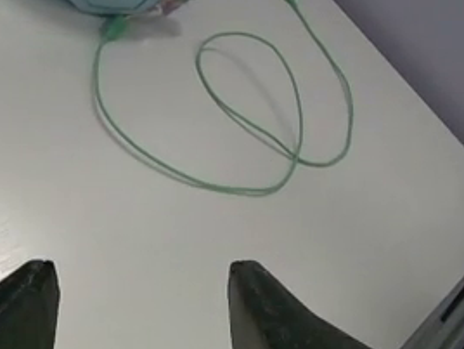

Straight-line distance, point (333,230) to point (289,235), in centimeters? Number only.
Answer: 5.4
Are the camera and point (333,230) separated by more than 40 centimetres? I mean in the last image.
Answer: Yes.
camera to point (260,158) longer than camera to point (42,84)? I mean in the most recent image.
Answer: Yes.
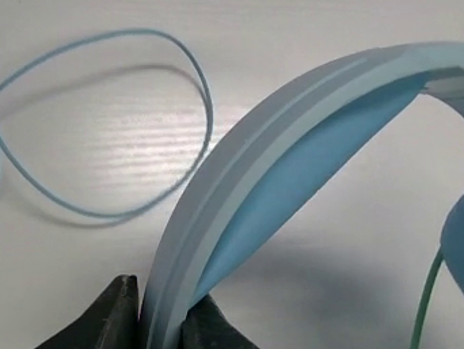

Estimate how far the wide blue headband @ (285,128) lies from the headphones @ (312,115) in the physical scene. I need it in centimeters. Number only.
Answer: 0.7
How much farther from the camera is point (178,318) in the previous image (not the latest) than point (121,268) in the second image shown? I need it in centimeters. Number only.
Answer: 23.4
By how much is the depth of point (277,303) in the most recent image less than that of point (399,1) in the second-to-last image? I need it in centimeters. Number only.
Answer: 59.2
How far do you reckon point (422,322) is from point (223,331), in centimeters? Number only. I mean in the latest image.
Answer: 22.0
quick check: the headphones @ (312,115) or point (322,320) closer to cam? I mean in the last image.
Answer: headphones @ (312,115)
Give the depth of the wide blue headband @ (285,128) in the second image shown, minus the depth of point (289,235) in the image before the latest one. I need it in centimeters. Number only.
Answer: -48.3
